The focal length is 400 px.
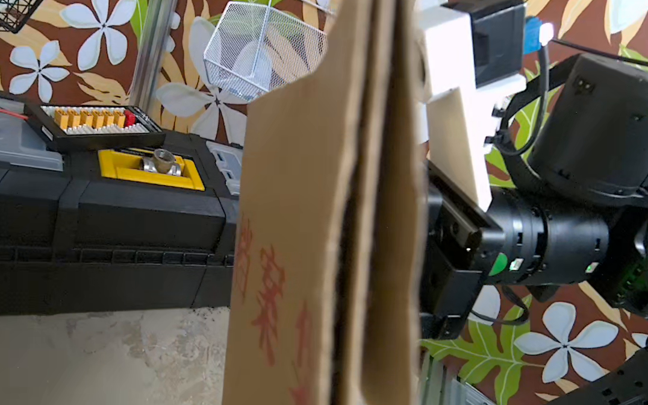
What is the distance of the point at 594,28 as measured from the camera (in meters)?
0.55

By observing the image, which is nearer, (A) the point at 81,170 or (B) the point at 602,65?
(B) the point at 602,65

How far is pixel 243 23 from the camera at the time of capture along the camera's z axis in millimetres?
671

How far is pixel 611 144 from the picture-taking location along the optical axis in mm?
210

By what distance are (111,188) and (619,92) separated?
1.464 ft

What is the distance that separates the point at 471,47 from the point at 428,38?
18 millimetres

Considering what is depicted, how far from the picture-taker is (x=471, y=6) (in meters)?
0.18

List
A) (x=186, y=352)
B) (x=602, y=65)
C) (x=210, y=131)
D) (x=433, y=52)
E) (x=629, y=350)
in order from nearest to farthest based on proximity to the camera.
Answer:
(x=433, y=52), (x=602, y=65), (x=186, y=352), (x=629, y=350), (x=210, y=131)

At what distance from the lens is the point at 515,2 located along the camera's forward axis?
0.17 meters

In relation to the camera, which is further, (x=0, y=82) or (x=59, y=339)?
(x=0, y=82)

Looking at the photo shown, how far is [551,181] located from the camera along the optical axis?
0.23 m

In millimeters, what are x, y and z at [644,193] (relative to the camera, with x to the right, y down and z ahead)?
(175, -3, 226)

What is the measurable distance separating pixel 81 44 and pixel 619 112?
74.3 cm

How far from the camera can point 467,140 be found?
0.19 meters

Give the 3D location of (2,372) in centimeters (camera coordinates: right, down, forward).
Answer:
(-34.1, 16.9, 40.5)

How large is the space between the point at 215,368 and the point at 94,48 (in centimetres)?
54.2

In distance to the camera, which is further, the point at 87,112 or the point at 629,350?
the point at 629,350

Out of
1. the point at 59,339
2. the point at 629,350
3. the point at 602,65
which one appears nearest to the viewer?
the point at 602,65

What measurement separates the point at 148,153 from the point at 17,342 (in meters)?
0.26

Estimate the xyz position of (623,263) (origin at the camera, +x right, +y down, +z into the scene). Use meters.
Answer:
(0.180, 0.035, 0.246)

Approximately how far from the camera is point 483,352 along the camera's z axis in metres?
0.72

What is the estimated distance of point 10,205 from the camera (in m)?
0.39

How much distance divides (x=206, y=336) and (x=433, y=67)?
0.50 meters
